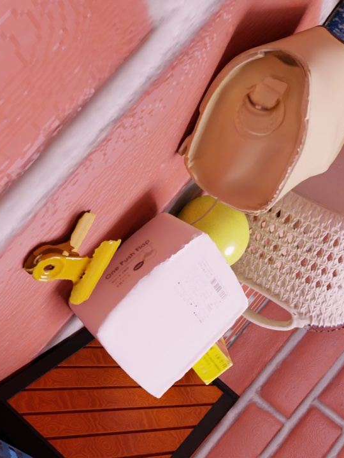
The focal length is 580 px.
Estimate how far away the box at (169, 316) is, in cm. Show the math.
Opposite edges: (216, 244), (108, 353)
Real size ≈ 11.8 cm
Apparent size = √((216 − 108)² + (353 − 244)²) = 153 px
Depth = focal length × real size / apparent size = 580 × 11.8 / 153 = 44.7 cm
